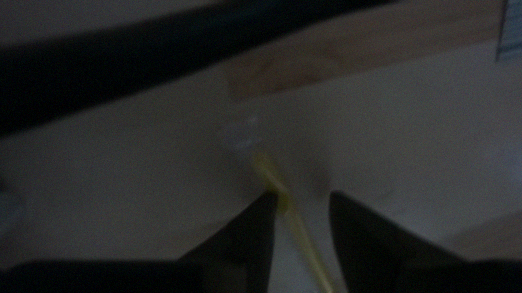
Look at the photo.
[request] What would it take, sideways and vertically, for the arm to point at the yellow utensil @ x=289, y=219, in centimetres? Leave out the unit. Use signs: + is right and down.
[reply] -0.6, 0.7
